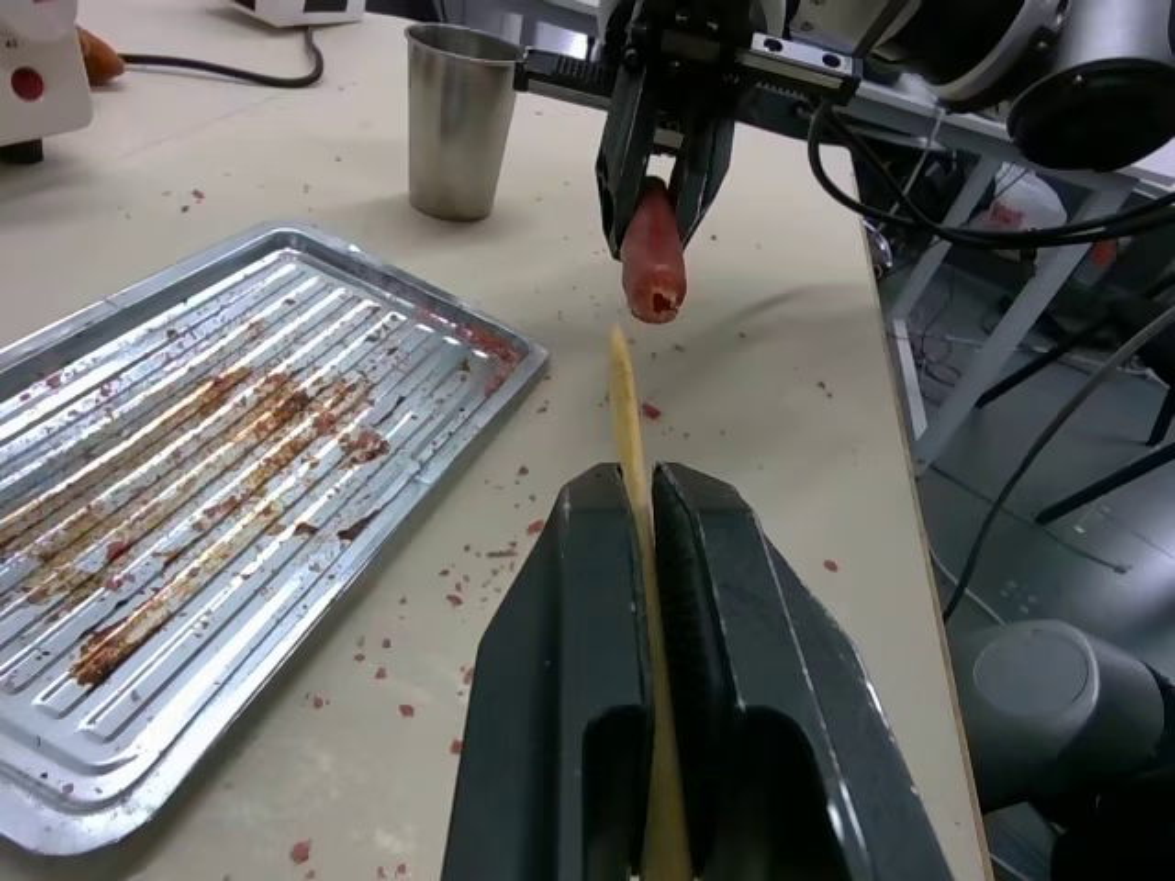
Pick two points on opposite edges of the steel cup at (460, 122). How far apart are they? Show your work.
Real size ~ 5.2 cm
Endpoints: (408, 122), (509, 122)
Size in the image = 509 - 408 = 101 px
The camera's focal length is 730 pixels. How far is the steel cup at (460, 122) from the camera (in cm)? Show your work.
Depth = focal length * real size / size in the image = 730 * 5.2 / 101 = 37.6 cm
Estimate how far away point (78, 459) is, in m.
0.211
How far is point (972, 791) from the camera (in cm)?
19.1
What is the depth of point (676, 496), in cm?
8.1
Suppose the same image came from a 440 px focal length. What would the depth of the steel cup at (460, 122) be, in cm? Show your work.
Depth = focal length * real size / size in the image = 440 * 5.2 / 101 = 22.7 cm
